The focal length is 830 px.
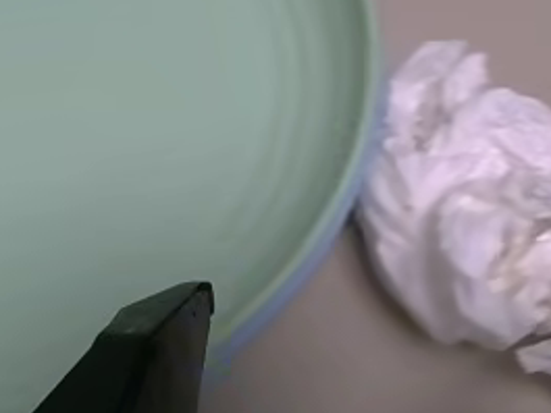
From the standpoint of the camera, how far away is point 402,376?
189mm

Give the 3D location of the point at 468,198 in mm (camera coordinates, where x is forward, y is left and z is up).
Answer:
(172, -42, 2)

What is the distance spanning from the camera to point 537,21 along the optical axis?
238mm

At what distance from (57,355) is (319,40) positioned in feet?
0.315

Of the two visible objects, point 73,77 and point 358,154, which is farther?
point 73,77

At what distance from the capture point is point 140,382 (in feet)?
0.304

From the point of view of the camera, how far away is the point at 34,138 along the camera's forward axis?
0.207 m

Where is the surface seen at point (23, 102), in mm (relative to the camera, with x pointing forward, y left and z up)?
(212, 62, 26)

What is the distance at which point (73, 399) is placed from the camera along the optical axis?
0.090 m

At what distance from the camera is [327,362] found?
191 millimetres

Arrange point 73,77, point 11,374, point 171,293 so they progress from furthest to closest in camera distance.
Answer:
point 73,77, point 11,374, point 171,293

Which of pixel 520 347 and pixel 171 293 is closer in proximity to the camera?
pixel 171 293

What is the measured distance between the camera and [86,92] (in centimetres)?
21.3

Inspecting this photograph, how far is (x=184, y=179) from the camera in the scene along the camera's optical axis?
0.198 m

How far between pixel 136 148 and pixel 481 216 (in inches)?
3.37

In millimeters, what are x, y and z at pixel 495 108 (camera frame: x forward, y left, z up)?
(184, -51, 22)

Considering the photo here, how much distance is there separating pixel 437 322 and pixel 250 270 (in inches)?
1.70

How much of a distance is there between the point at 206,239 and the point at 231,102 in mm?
37

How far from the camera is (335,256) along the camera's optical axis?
0.203 metres

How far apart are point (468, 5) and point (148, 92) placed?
0.325 ft

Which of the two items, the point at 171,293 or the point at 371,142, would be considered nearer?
the point at 171,293

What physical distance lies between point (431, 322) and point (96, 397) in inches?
4.17

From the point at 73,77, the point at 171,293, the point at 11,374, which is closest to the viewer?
the point at 171,293
